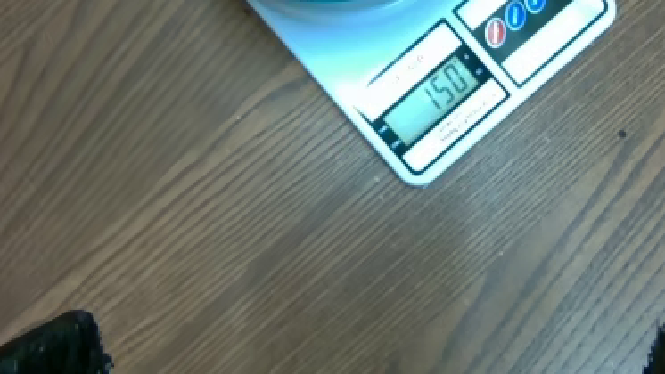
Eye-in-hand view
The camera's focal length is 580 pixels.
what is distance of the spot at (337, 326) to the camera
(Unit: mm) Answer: Approximately 332 mm
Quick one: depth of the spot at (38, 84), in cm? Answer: Approximately 36.0 cm
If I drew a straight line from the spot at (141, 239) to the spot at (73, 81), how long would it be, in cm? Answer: Approximately 10.4 cm
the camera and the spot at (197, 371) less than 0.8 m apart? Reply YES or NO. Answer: YES
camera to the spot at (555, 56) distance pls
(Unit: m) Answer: Approximately 0.301 m
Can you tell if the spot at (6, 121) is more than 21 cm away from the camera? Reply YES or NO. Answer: YES
